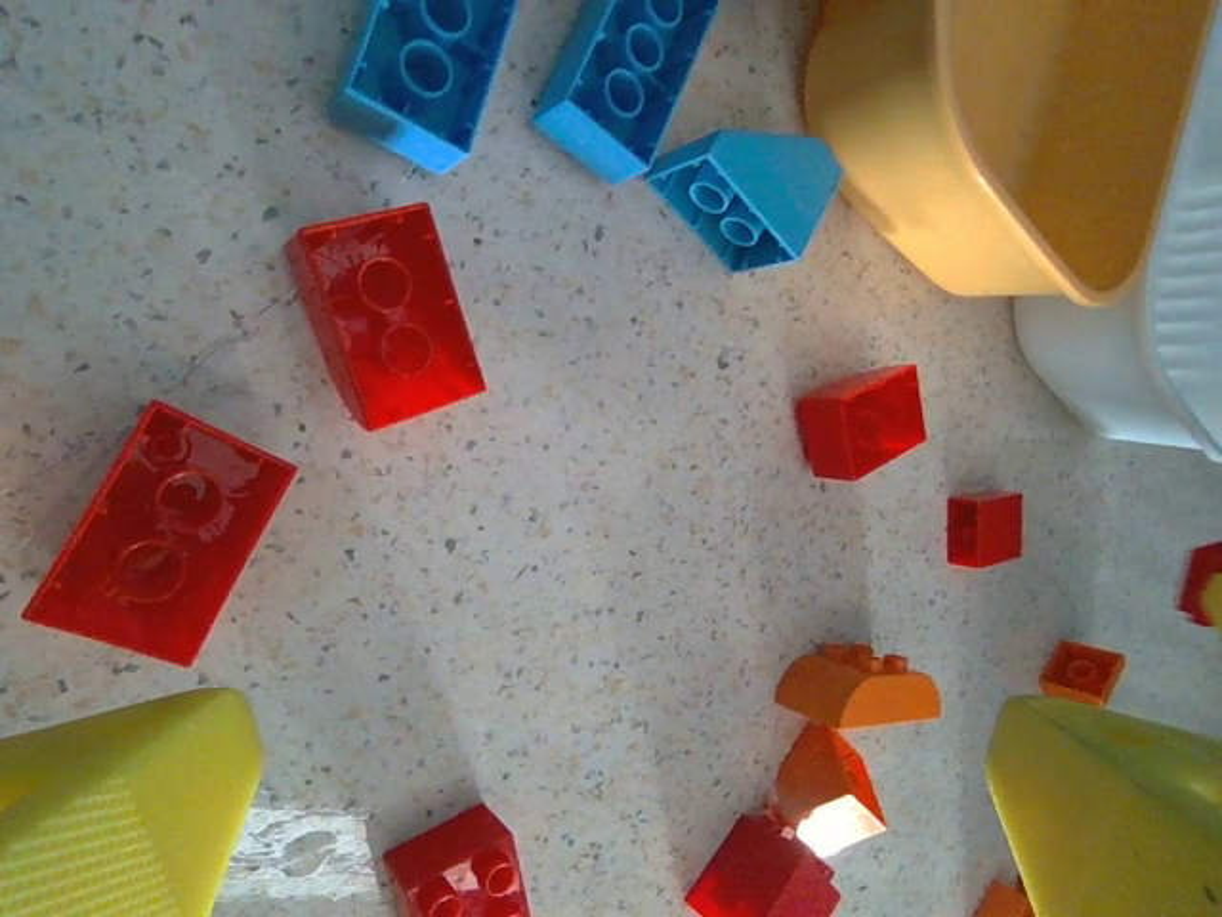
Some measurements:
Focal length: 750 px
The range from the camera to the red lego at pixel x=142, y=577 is 15.1 centimetres.
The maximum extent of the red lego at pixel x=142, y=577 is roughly 4.7 centimetres.
